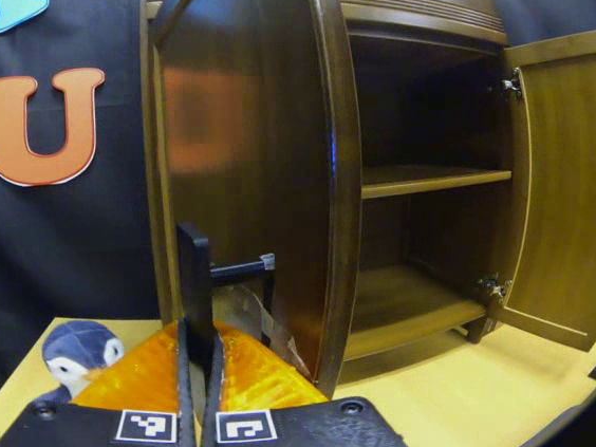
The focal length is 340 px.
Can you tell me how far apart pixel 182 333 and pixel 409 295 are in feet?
1.971

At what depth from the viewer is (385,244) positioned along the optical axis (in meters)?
0.785

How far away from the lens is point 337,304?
12.2 cm

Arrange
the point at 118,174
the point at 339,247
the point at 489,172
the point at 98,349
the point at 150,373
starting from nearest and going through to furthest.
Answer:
the point at 150,373 → the point at 339,247 → the point at 98,349 → the point at 489,172 → the point at 118,174

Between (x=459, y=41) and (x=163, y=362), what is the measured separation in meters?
0.506

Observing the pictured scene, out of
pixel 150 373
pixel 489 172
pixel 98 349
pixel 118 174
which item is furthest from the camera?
pixel 118 174

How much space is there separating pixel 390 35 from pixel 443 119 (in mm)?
299

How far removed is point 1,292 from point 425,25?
1.023m

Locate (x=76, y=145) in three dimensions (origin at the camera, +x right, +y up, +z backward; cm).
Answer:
(-44.8, 17.5, -56.4)

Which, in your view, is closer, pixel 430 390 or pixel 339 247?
pixel 339 247

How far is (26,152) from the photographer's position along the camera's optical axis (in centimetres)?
52.0

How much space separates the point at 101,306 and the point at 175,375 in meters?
0.743

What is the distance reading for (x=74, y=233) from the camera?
612 millimetres

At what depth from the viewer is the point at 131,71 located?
0.576 meters

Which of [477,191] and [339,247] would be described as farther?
[477,191]

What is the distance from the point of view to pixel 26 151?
1.703 ft

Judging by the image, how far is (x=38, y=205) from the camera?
1.843ft

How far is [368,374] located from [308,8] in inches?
23.30

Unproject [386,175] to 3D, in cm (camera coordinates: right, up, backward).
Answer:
(13.5, 7.5, -49.4)

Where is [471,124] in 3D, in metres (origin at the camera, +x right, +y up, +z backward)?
(0.316, 0.174, -0.515)

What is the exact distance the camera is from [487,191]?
1.688 ft

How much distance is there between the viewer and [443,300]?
0.600 m

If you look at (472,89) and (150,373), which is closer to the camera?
(150,373)
